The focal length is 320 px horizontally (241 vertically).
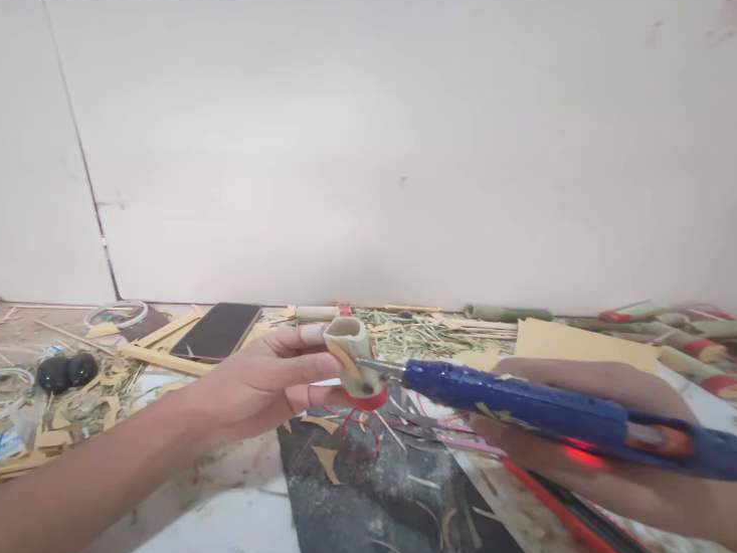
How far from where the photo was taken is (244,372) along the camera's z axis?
0.574 ft

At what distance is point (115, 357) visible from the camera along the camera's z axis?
1.034 ft

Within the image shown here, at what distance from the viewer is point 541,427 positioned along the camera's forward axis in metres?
0.140

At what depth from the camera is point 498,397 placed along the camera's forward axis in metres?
0.141

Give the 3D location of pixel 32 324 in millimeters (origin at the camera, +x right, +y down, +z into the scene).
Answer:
(-480, 92, 351)

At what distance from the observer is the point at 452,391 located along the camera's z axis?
145 mm

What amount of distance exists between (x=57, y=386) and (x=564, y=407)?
0.415 meters

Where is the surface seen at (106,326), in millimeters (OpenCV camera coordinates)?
(-358, 92, 362)

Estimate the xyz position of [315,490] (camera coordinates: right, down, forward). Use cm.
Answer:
(-4.0, 21.3, 23.0)

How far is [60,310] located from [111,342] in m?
0.153

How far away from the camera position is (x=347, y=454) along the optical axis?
264 mm

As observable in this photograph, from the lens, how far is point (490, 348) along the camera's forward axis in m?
0.460

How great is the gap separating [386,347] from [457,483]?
0.185 meters

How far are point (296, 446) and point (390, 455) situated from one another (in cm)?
7.9

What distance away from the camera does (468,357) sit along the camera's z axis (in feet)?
1.408

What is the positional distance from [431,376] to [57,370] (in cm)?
37.9

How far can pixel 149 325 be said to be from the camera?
387 millimetres
